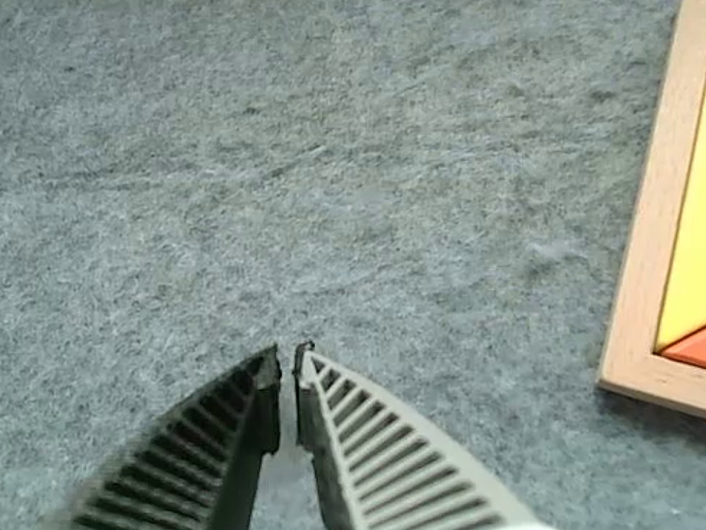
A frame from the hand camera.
Prompt: Which one's nearer, point (114, 270) or the tray at (653, 213)?
Response: The tray at (653, 213) is closer to the camera.

Prompt: How far is point (616, 150) from where the picture was taken?
Response: Roughly 18.6 centimeters from the viewpoint.

Prompt: Quick one: depth of point (355, 243)?
Response: Depth: 19.0 centimeters.

Prompt: What distance separates point (53, 203) from the camera?
Response: Somewhere near 21.7 centimeters.

Prompt: Guess how far point (186, 117) is from the lens.
Response: I'd say 22.0 centimeters.

